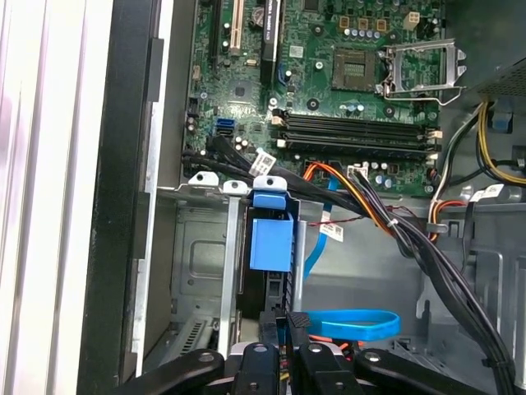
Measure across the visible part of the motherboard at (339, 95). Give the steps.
Real span ≈ 22.9 cm
Edge pixels: (189, 91), (428, 98)
Span in pixels = sqrt((428 - 189)^2 + (98 - 91)^2) = 239 px
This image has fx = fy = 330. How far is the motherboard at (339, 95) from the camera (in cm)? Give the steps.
Depth = focal length * real span / span in pixels = 330 * 22.9 / 239 = 31.6 cm
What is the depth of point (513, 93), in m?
0.287
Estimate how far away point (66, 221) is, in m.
0.321
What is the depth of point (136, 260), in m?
0.154
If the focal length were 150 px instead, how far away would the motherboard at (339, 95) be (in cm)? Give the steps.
Depth = focal length * real span / span in pixels = 150 * 22.9 / 239 = 14.4 cm
